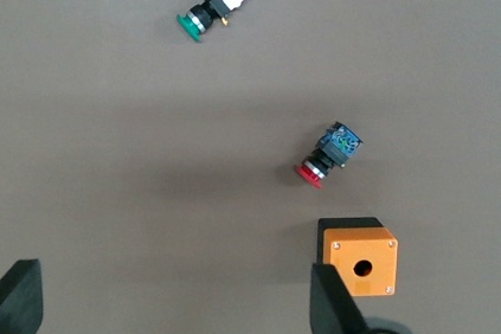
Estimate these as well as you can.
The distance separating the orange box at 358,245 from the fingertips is 412mm.
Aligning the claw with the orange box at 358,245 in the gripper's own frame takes 183mm to the right and 140mm down.
